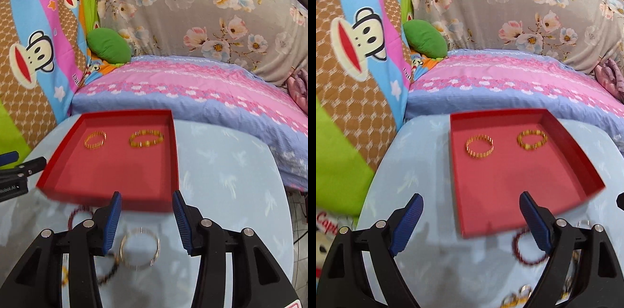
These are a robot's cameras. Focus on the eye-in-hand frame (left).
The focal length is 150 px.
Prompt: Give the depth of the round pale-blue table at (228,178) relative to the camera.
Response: 10.1 inches

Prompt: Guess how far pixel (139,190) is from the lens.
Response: 9.7 inches

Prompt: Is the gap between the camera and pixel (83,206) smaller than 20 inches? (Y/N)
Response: Y

